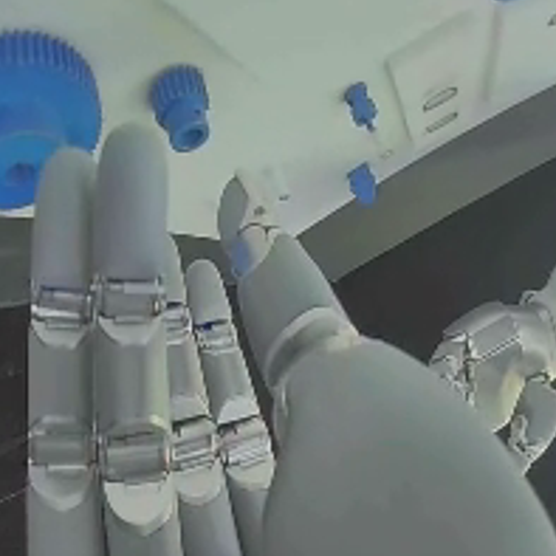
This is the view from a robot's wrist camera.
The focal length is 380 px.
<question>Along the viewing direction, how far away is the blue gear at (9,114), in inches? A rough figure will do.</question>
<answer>approx. 4in</answer>
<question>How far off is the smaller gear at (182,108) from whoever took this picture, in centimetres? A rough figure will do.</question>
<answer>approx. 14cm</answer>
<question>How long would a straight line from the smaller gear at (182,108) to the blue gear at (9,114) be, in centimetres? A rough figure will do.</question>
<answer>approx. 6cm</answer>
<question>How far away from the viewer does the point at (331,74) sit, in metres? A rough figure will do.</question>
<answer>approx. 0.18m</answer>
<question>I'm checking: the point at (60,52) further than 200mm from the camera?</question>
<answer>nope</answer>
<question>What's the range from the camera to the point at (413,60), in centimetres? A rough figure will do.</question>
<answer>approx. 18cm</answer>
